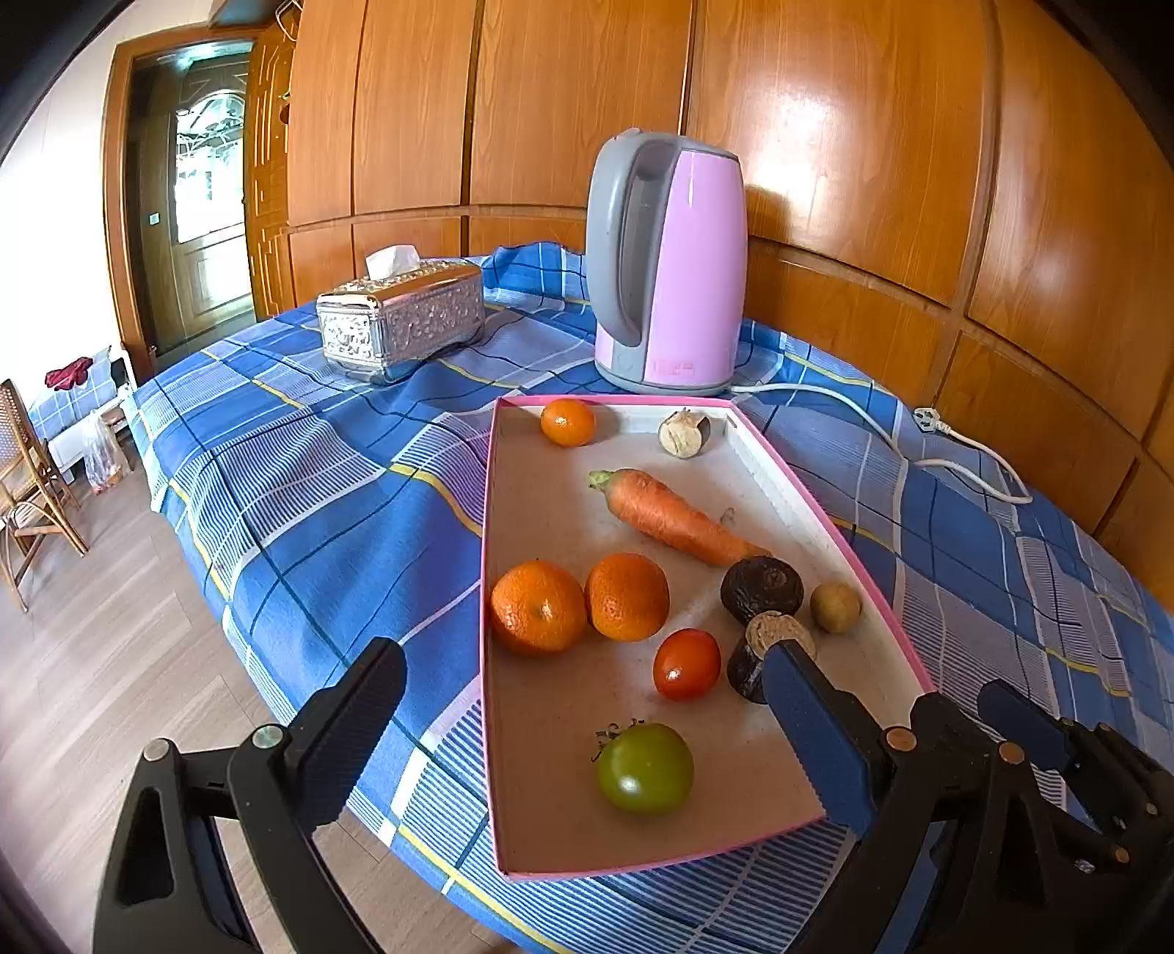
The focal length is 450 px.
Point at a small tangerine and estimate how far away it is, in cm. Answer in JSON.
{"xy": [566, 422], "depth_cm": 30.9}
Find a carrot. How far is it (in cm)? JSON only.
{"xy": [672, 517], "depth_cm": 23.5}
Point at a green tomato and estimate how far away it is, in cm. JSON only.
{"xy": [644, 767], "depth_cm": 12.6}
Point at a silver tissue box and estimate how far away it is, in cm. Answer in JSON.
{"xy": [400, 318], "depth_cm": 38.6}
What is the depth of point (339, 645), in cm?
18.6
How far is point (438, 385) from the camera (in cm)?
40.0
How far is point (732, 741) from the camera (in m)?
0.161
